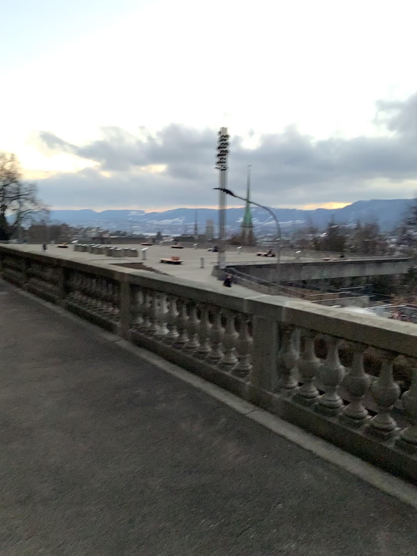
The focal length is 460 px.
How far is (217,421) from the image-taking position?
4215mm

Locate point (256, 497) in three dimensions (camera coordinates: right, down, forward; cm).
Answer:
(32, 148, 304)

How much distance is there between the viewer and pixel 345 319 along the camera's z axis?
11.9 feet

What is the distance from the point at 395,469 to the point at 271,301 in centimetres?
168

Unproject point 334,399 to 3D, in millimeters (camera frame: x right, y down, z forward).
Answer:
(1035, 1043, 3777)

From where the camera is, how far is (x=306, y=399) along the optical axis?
4.11m

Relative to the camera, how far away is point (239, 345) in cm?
485

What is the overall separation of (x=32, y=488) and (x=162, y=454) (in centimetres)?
98

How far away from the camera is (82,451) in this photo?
3527mm

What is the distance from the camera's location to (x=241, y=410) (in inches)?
177

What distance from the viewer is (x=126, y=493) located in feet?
9.88

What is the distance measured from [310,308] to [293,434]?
3.60ft

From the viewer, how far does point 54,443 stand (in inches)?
144

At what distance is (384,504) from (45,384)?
3433 mm

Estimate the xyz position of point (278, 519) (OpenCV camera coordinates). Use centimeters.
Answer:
(43, 151, 282)

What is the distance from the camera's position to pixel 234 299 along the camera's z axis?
4766 mm
